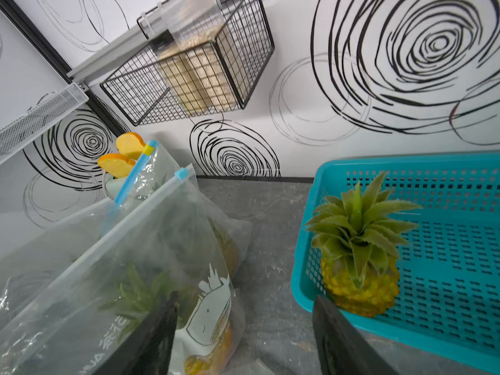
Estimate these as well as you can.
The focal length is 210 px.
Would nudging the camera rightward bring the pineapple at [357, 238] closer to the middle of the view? yes
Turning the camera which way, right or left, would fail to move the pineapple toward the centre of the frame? left
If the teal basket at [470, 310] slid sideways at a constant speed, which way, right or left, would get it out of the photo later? left
